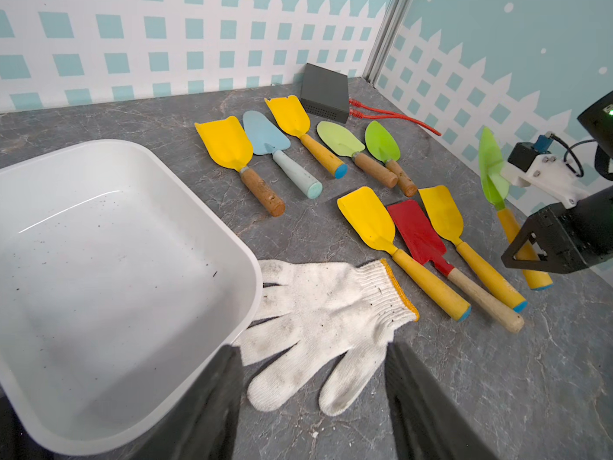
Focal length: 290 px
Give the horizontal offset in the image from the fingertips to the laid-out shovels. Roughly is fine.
9 inches right.
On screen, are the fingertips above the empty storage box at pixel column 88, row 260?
No.
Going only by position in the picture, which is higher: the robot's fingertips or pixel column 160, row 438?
The robot's fingertips.
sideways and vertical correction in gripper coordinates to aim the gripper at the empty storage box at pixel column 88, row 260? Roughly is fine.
9 inches left, 4 inches down.
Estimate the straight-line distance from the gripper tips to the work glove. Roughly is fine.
9 inches.
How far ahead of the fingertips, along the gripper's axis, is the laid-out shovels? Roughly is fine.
13 inches.
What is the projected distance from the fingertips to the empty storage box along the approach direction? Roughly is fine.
6 inches.
